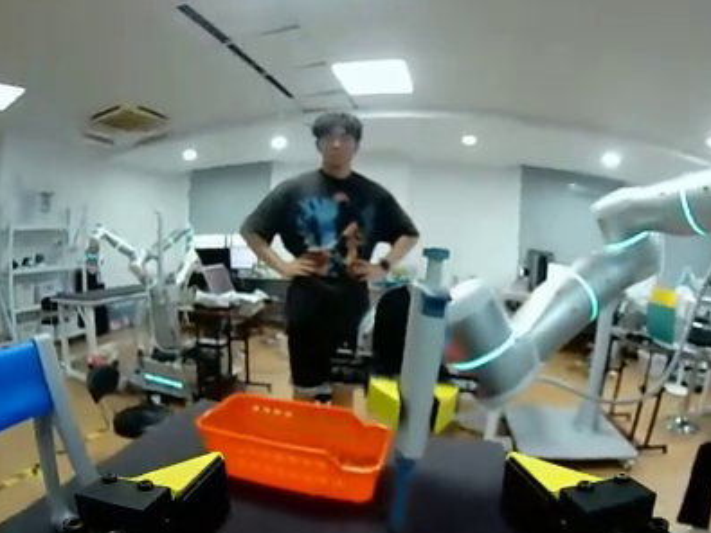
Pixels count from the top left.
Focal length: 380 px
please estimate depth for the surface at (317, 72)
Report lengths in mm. 2965 mm.
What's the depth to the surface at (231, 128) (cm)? 400.7 cm.
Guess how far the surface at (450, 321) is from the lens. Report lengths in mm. 490 mm.
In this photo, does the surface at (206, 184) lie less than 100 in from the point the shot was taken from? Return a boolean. False
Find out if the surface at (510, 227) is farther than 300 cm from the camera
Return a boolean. True
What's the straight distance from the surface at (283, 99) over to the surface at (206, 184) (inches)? 125.9 in.
